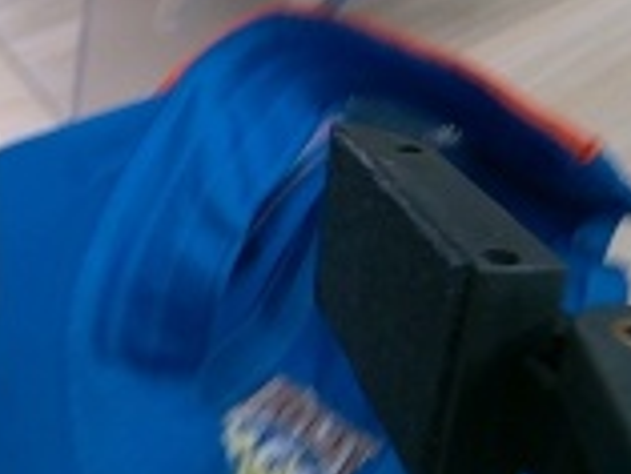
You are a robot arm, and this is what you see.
Operator: Estimate how far pixel (239,186) lies from pixel (259,343) in the physical scene. Measure in centimeters.
Robot: Close to 3.9 cm.
Operator: which is deeper pixel (138,6) or pixel (371,263)
Robot: Pixel (138,6) is the farther one.
Operator: How far do you reckon pixel (371,263) is from pixel (138,6)? Measure in centimeters.
Robot: Close to 13.1 cm.
Operator: Along the viewing direction, how far away is pixel (259,343)? Measure in centimeters.
Robot: Depth: 19.9 cm.
Operator: Let me check the distance from pixel (219,387) to pixel (62,323). Measure in centimeters.
Robot: Approximately 3.8 cm.
Operator: please estimate depth for pixel (239,186)
Measure in centimeters.
Robot: Pixel (239,186) sits about 18.0 cm away.
Operator: Hey, which is nearer the camera, pixel (62,323) or pixel (283,58)?
Robot: Pixel (62,323) is nearer the lens.
Operator: what is distance of pixel (219,387) to the camera
Measure in centimeters.
Robot: Pixel (219,387) sits about 18.9 cm away.
